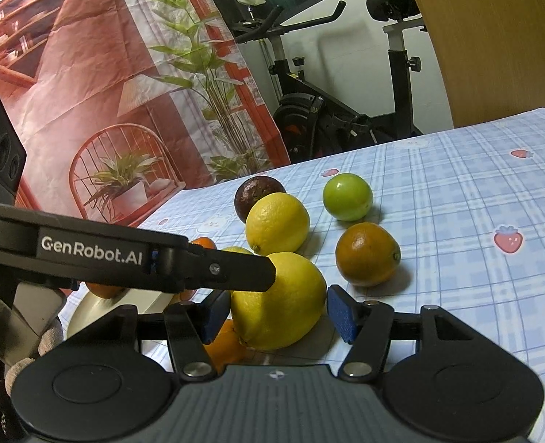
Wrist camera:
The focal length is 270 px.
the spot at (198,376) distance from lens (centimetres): 5.4
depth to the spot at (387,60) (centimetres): 98.2
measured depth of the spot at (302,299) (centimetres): 13.1
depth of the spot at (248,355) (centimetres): 16.9
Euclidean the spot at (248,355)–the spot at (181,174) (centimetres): 96.8
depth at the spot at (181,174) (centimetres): 103.0
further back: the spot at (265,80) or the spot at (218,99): spot at (265,80)
